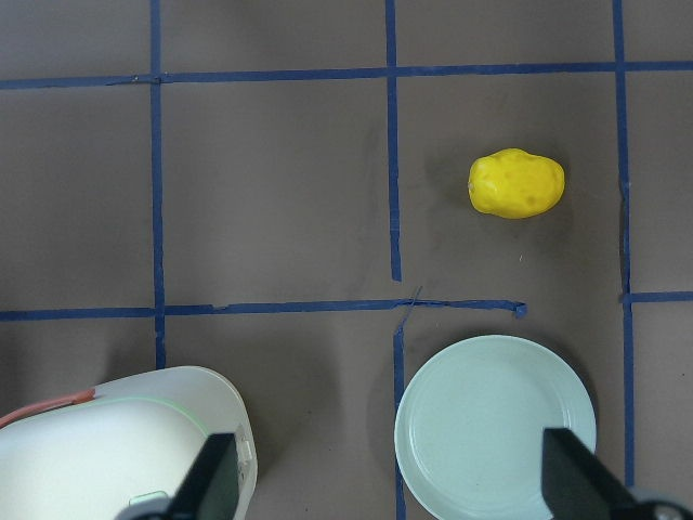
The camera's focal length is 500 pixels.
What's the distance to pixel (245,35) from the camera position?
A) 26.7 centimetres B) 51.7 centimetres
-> B
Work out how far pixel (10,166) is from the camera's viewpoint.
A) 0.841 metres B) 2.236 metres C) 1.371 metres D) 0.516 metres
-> D
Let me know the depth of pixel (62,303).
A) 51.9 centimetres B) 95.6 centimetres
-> A
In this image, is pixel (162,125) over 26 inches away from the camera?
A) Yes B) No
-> B
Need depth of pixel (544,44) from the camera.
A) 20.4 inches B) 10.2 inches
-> A
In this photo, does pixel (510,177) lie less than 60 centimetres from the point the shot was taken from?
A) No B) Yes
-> B
